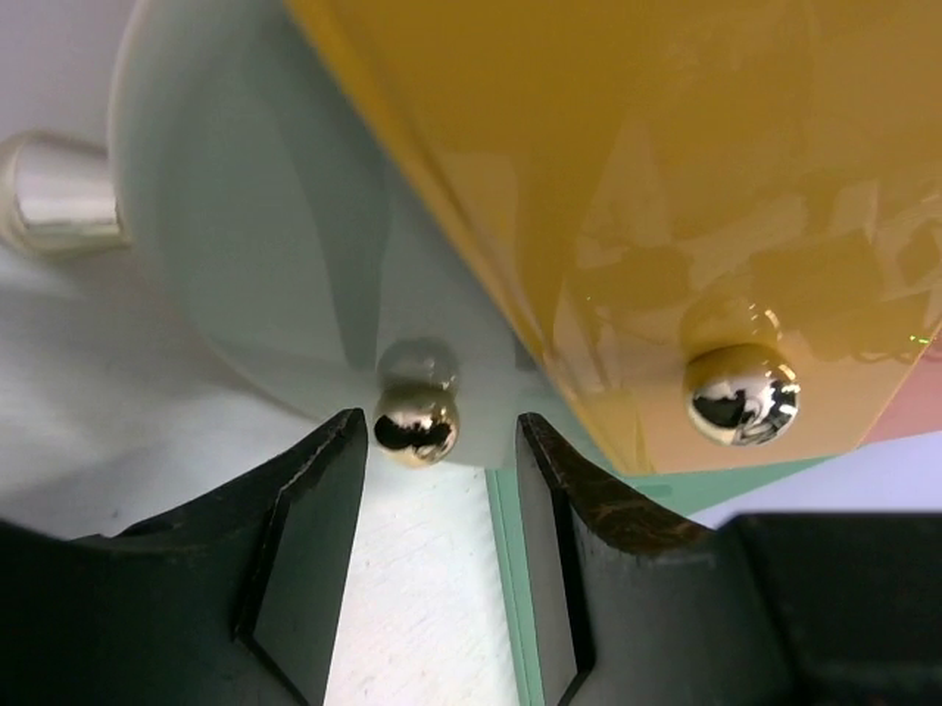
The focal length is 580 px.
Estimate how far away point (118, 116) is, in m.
0.09
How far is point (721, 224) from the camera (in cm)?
9.1
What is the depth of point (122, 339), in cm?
14.2
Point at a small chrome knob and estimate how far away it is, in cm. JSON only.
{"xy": [744, 389], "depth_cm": 11.7}
